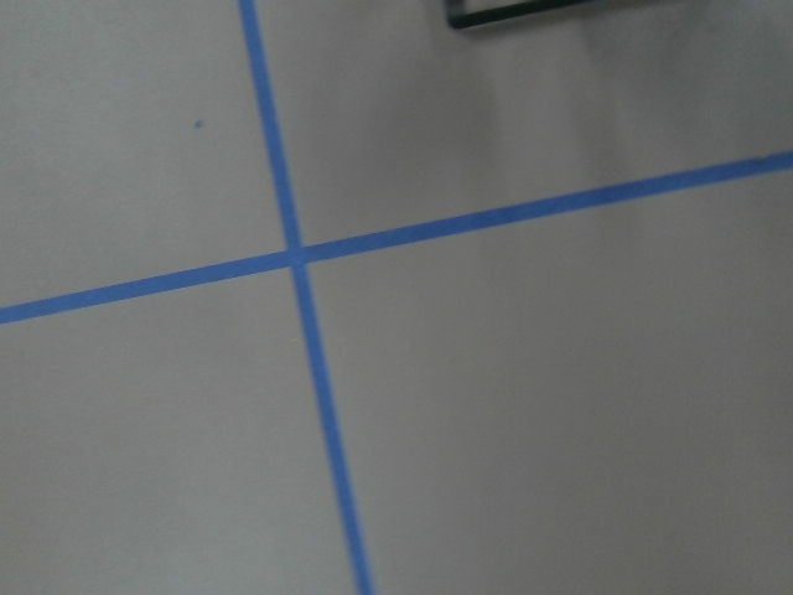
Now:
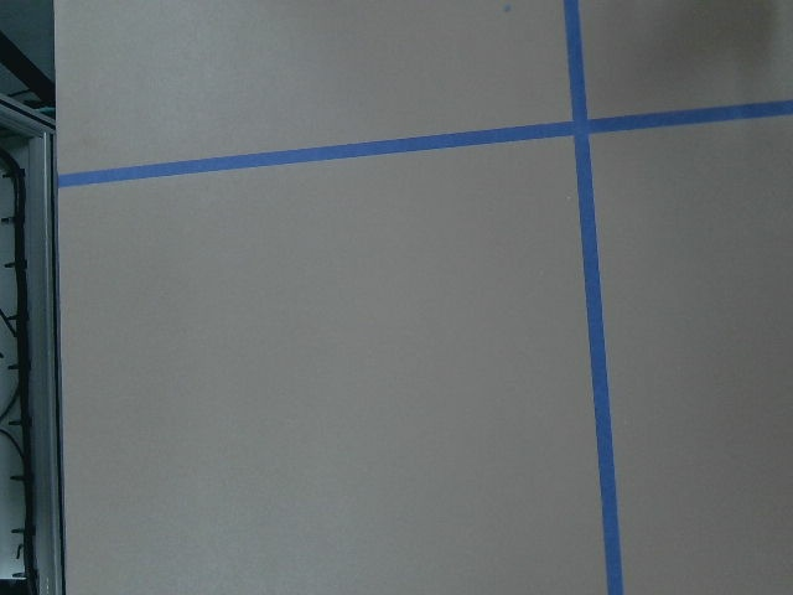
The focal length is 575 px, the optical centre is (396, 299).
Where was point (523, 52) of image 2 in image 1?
[224, 175]
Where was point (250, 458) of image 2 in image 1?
out of view
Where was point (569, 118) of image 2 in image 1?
[282, 248]
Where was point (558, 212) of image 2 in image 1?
[283, 358]
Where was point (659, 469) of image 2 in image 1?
out of view
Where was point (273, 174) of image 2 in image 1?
out of view
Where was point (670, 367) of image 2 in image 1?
[424, 525]
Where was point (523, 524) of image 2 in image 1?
out of view
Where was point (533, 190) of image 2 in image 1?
[253, 334]
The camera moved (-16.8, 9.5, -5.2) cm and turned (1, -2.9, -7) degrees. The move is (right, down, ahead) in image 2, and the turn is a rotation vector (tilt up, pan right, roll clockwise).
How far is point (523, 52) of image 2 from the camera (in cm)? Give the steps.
In image 1: (224, 175)
Lens distortion: small
Without the rotation = (224, 175) rotated by (-1, 2.9, 7) degrees = (271, 169)
Shift in x = 271 - 523 = -252 px
Pixels from centre = 271 - 396 = -125 px
Depth = (focal length * move right - pixels from centre * move ahead) / shift = (575 * (-16.8) - (-125) * (-5.2)) / (-252) = (-9660 - 650) / (-252) = -10310 / (-252) = 40.9 cm
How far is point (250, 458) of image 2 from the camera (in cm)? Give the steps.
In image 1: out of view, so can't triangulate
Depth by eye: about 42.6 cm
